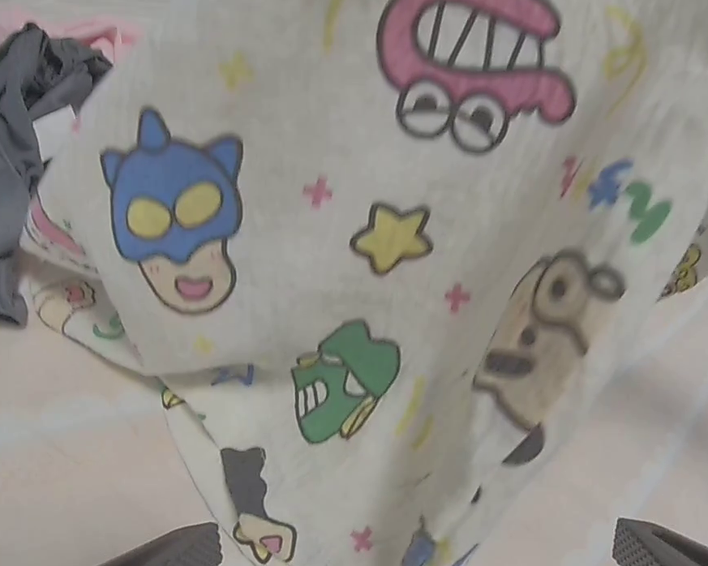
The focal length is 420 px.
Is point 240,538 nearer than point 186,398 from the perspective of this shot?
Yes

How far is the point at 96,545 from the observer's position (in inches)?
4.32

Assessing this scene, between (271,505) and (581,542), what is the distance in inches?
5.91

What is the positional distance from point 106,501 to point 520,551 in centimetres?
16.5

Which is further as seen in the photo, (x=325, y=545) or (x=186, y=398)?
(x=186, y=398)

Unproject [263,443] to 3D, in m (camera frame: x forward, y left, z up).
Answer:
(0.147, 0.034, -0.058)

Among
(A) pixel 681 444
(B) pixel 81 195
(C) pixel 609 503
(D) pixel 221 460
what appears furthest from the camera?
(A) pixel 681 444

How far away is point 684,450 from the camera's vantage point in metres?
0.242

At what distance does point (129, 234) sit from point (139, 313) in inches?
1.13

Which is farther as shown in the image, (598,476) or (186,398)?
(598,476)

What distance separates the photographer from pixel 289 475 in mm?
140

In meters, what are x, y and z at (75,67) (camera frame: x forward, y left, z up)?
(0.203, 0.157, 0.121)

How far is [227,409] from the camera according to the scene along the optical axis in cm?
15.3

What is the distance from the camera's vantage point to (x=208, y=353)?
0.141 meters

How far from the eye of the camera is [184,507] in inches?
5.11

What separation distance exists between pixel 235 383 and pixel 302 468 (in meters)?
0.042

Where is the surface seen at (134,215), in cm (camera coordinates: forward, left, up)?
(12.0, 6.5, 2.1)

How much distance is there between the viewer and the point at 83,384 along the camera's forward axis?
0.150m

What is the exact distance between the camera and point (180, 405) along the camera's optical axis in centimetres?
15.7

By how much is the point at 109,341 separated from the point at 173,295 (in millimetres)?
60

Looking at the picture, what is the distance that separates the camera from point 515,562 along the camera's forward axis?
0.147m

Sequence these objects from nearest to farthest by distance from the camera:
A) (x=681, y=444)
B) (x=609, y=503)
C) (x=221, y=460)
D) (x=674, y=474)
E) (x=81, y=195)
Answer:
(x=81, y=195), (x=221, y=460), (x=609, y=503), (x=674, y=474), (x=681, y=444)

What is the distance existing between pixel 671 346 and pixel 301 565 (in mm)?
428
